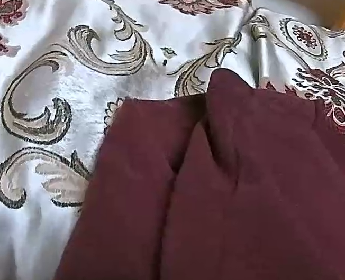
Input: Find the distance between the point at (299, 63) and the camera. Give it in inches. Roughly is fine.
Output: 15
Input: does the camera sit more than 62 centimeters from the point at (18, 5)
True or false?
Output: False
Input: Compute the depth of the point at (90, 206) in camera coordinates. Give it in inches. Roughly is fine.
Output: 7
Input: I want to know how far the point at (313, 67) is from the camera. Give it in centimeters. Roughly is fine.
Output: 40
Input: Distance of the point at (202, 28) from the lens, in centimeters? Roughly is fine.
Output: 37
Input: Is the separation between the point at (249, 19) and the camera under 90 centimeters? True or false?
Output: True
